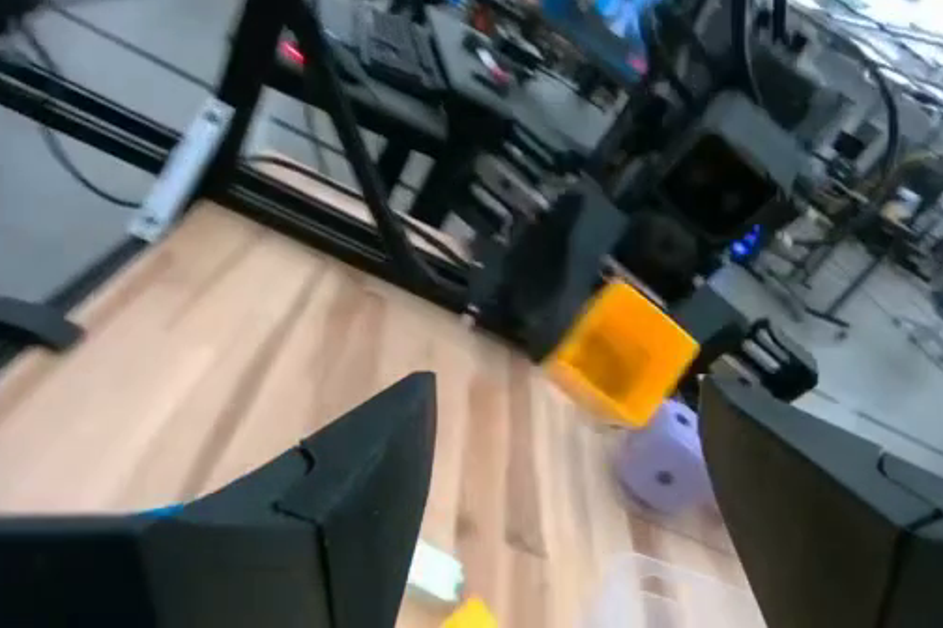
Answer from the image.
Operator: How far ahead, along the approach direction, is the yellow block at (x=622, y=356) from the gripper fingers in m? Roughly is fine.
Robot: 0.07 metres.
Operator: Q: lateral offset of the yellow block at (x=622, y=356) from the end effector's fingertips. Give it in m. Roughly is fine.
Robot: 0.02 metres to the right.
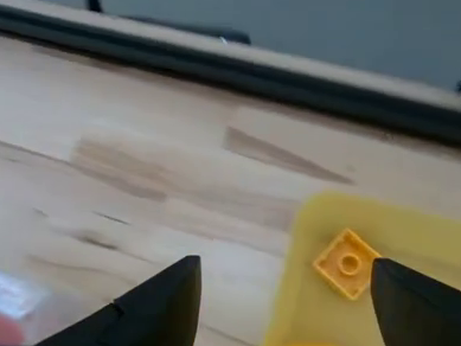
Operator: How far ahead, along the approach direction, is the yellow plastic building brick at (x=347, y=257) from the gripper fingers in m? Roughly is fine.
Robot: 0.13 metres.
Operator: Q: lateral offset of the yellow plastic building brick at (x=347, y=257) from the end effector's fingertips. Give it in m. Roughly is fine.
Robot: 0.05 metres to the right.
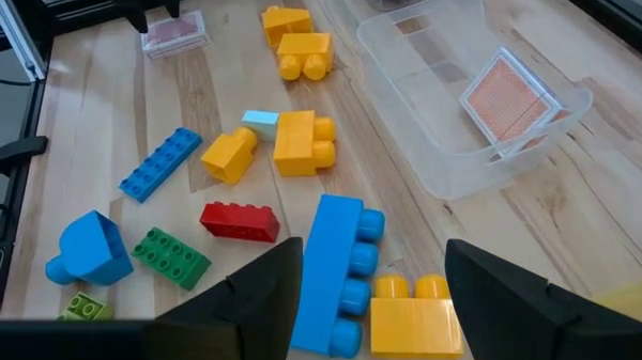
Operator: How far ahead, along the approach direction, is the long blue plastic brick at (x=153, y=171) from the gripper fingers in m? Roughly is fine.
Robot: 0.26 metres.
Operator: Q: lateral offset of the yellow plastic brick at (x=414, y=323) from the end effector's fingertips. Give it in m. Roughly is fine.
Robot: 0.04 metres to the right.
